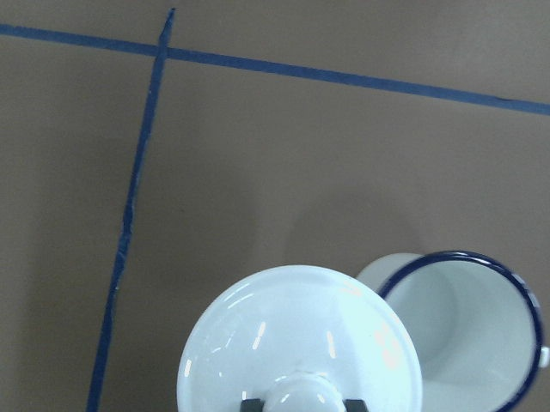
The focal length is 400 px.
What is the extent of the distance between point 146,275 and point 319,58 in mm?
235

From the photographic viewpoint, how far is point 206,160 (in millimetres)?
337

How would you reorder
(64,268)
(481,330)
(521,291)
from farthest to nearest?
(64,268), (481,330), (521,291)

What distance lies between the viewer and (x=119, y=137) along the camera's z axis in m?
0.34

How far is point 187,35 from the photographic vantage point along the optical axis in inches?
13.55

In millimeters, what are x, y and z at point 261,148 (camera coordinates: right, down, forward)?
(-12, -51, 338)

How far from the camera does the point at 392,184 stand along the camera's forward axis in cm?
33.8

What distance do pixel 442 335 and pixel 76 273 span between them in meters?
0.30

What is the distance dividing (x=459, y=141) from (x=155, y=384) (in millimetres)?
324

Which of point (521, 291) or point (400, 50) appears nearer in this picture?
point (521, 291)

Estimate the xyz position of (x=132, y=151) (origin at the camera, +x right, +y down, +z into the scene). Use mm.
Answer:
(-120, -48, 337)

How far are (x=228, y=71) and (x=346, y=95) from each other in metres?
0.10

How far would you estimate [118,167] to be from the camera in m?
0.34

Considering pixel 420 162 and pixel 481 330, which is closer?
pixel 481 330

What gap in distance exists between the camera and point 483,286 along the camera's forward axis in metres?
0.27

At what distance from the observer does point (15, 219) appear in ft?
1.09

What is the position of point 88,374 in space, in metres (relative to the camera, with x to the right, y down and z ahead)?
(-0.152, 0.135, 0.323)

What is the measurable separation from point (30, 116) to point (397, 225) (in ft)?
1.06

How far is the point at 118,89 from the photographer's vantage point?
0.34 metres

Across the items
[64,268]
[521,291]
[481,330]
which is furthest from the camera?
[64,268]

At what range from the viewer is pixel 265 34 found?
0.34 metres

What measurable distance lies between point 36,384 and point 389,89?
15.05 inches

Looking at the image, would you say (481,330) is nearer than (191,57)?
Yes
